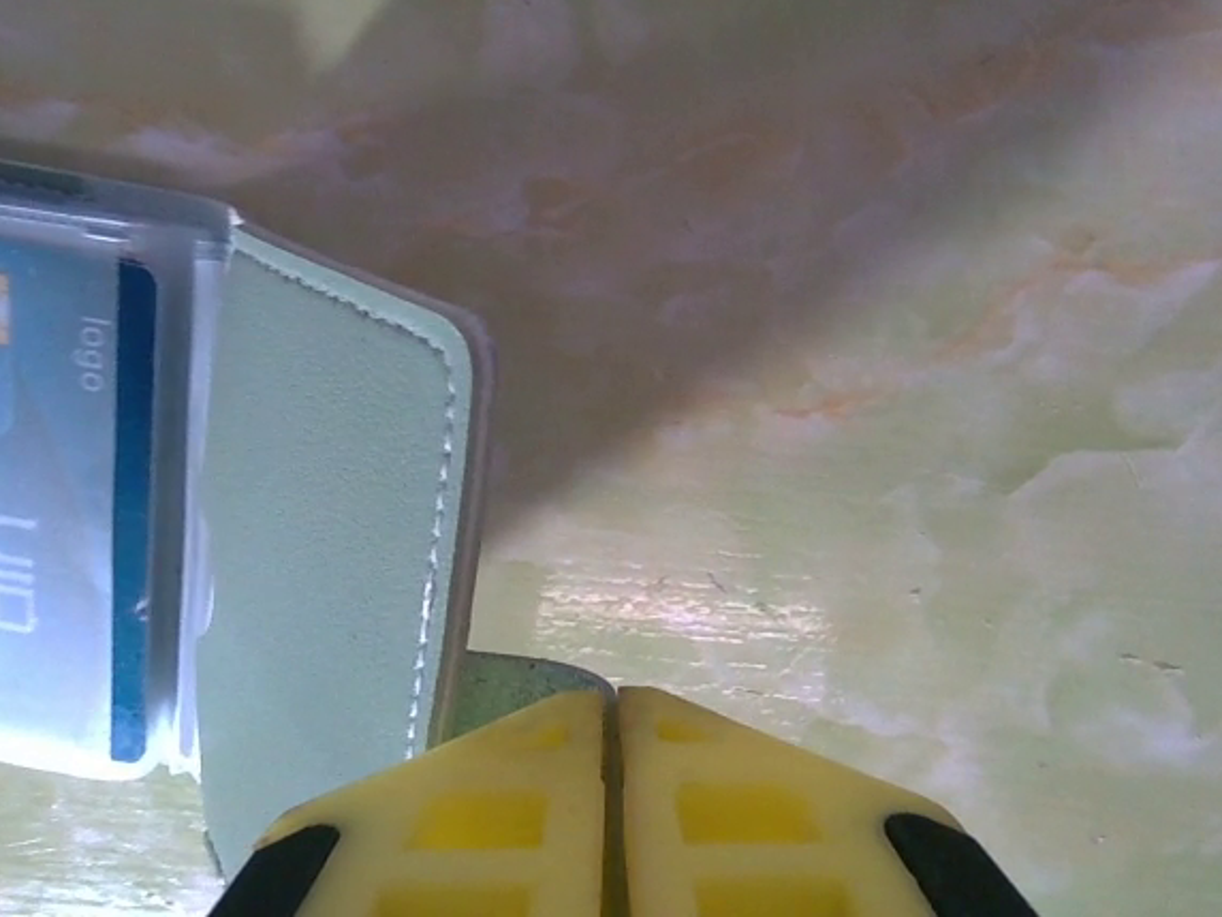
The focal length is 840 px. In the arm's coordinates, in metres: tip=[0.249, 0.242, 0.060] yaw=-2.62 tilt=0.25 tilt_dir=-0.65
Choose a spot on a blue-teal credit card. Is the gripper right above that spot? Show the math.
Blue-teal credit card: pixel (30, 338)
Spot straight below the gripper: (636, 563)
Error right in the picture ≈ -0.089 m
Error up in the picture ≈ 0.042 m
Picture right, in the arm's axes = (cos(yaw), sin(yaw)) = (cos(-2.62), sin(-2.62)) = (-0.867, -0.498)
Picture up, in the arm's axes = (-sin(yaw), cos(yaw)) = (0.498, -0.867)
Move = error right × picture right + error up × picture up = -0.089 × (-0.867, -0.498) + 0.042 × (0.498, -0.867) = (0.098, 0.008) m
Target = tip + move = (0.249, 0.242) + (0.098, 0.008) = (0.347, 0.250) m
Distance to move = √(0.098² + 0.008²) = 0.098 m
Lined up (within 0.02 m)? 0.098 ≥ 0.02, so no
